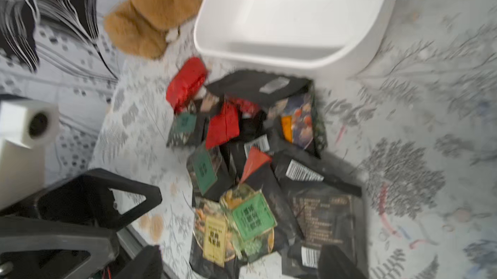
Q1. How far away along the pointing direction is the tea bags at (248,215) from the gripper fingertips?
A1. 13.6 cm

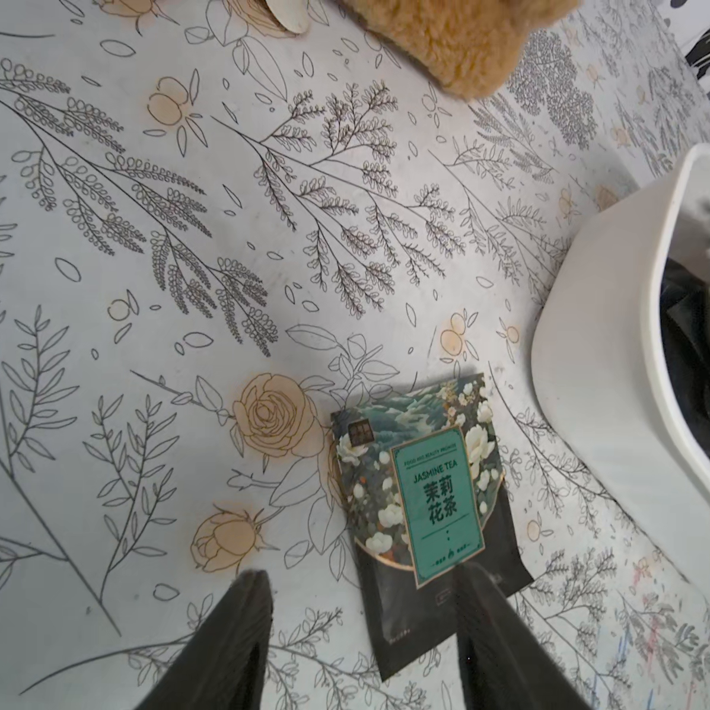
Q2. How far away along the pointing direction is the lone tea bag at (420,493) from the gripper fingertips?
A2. 5.4 cm

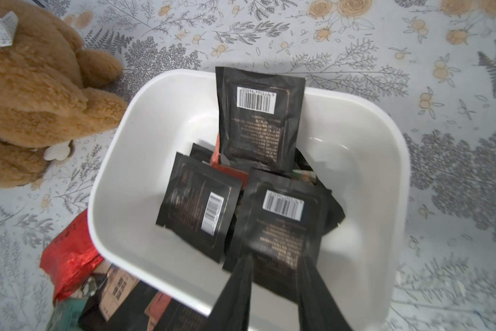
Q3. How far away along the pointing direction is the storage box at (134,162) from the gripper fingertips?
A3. 11.1 cm

